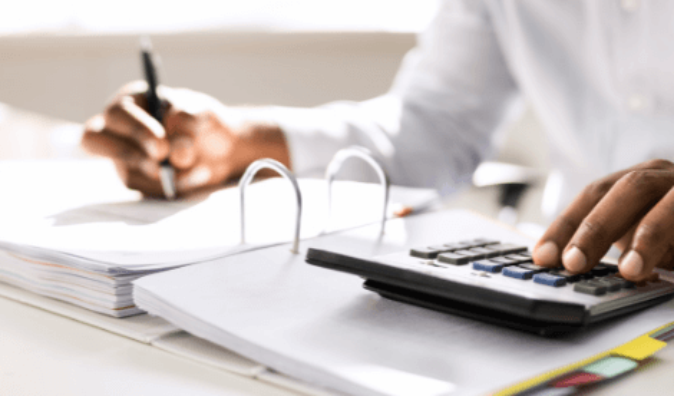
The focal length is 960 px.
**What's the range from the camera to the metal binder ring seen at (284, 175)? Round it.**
51 cm

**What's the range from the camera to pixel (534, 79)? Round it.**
89 cm

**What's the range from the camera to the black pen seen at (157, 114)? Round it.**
69 cm

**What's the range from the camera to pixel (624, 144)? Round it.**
81 cm

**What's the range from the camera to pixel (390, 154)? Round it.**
85 cm

